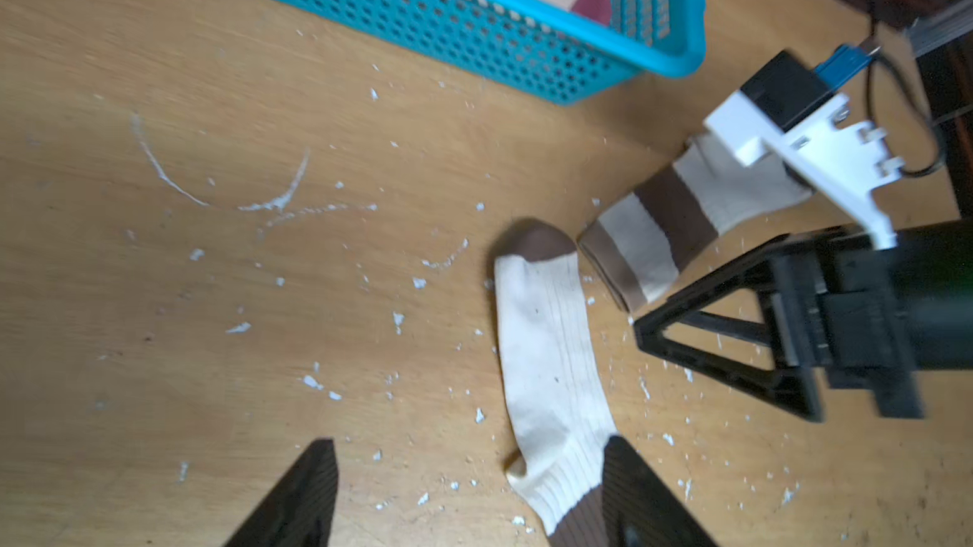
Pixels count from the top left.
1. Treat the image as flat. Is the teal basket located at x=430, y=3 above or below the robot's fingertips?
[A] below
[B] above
[B]
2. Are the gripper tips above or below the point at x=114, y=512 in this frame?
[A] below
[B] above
[B]
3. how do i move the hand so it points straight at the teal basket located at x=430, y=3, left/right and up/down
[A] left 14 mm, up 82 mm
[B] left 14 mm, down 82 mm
[A]
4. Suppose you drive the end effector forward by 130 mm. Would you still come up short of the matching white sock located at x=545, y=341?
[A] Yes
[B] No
[A]
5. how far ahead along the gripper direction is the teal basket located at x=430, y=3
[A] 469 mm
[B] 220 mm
[B]
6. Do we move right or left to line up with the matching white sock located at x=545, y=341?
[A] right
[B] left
[A]
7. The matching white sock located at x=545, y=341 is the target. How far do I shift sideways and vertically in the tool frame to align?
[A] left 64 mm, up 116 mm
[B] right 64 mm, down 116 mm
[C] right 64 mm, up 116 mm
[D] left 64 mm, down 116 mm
[B]
